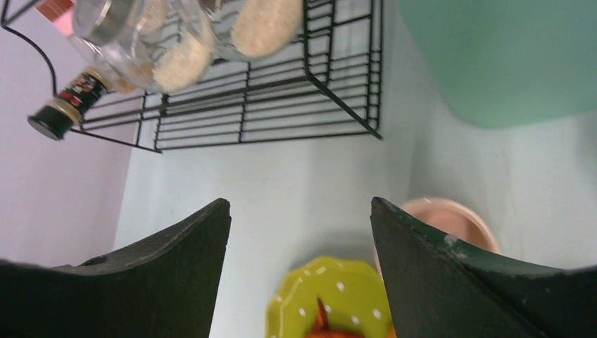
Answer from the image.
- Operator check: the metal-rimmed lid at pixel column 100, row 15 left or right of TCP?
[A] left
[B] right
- A
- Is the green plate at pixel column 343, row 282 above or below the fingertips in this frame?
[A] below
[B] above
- A
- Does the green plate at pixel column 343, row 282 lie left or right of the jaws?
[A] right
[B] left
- A
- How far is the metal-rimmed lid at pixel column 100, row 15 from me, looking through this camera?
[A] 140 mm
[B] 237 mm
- B
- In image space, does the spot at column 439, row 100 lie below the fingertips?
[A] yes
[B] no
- B
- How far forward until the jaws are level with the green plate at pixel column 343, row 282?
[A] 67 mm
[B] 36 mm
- B
